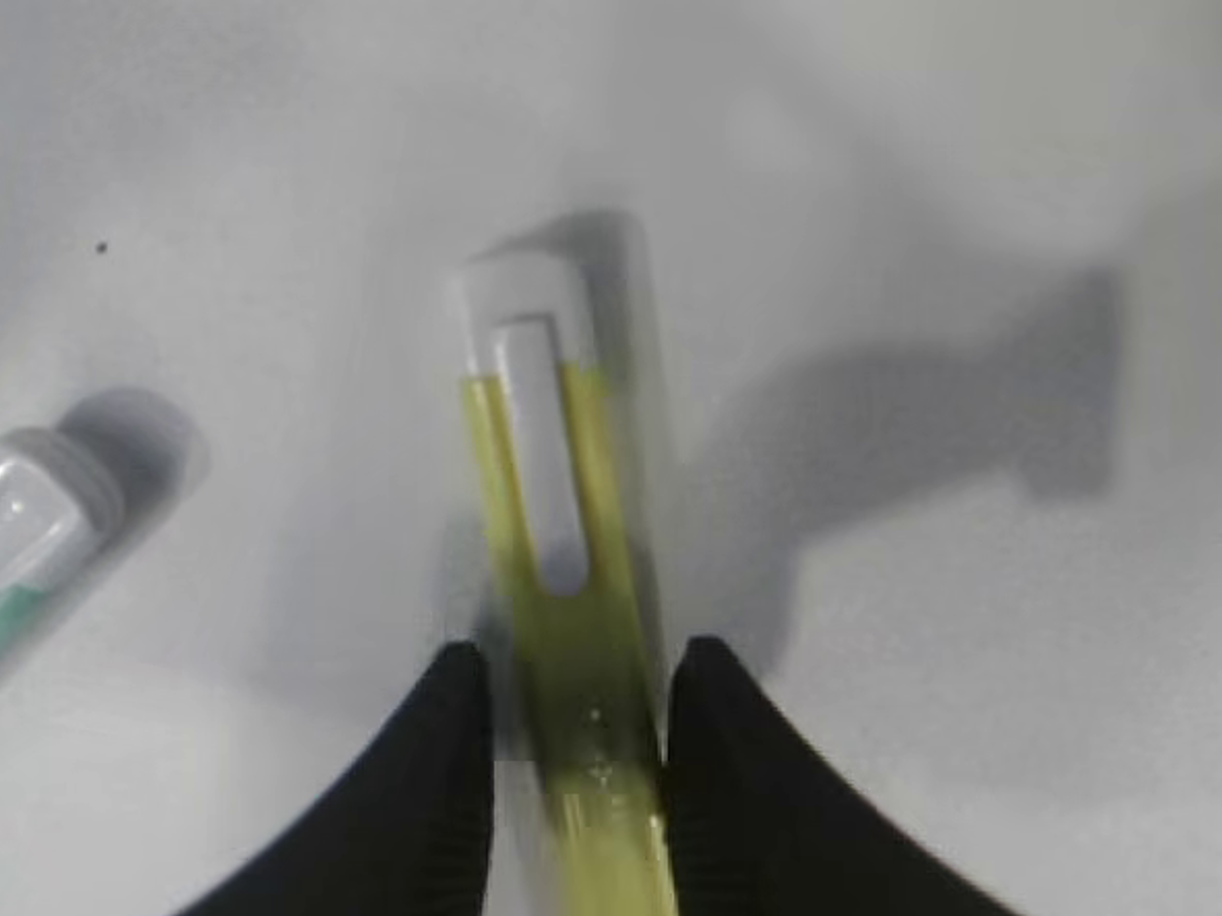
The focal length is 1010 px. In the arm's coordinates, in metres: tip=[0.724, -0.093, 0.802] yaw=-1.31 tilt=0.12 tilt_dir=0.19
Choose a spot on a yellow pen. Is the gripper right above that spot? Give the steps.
Yellow pen: pixel (573, 683)
Spot straight below the gripper: (572, 670)
Offset right in the picture ~ 0.000 m
Offset up in the picture ~ 0.001 m
Picture right, in the arm's axes = (cos(yaw), sin(yaw)) = (cos(-1.31), sin(-1.31)) = (0.258, -0.966)
Picture up, in the arm's axes = (-sin(yaw), cos(yaw)) = (0.966, 0.258)
Move = offset right * picture right + offset up * picture up = 0.000 * (0.258, -0.966) + 0.001 * (0.966, 0.258) = (0.001, 0.000) m
New position = tip + move = (0.724, -0.093) + (0.001, 0.000) = (0.725, -0.093) m
Length of the move = sqrt(0.001**2 + 0.000**2) = 0.001 m
Lined up (within 0.02 m)? 0.001 < 0.02, so yes
